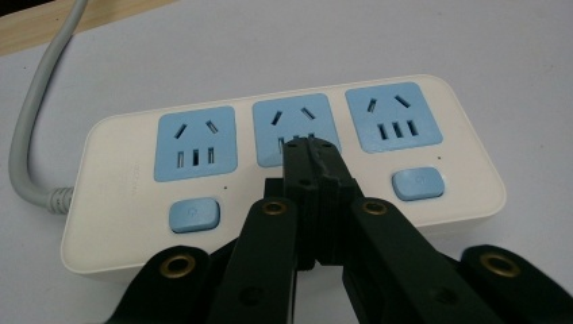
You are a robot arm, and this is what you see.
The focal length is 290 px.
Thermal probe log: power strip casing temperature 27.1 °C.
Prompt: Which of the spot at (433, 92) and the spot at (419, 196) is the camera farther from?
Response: the spot at (433, 92)

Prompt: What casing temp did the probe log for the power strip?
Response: The logged casing temperature is 27.1 °C.

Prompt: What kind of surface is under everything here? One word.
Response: Table

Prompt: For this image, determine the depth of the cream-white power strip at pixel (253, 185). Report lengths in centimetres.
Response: 11.3 centimetres

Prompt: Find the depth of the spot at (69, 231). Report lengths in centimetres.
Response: 10.9 centimetres

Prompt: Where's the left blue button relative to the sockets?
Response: The left blue button is just below the leftmost socket, on the side nearer the gripper.

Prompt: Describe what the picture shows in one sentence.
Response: A black robot gripper is in front of a white power strip with three blue sockets and two blue buttons, on a pale tabletop.

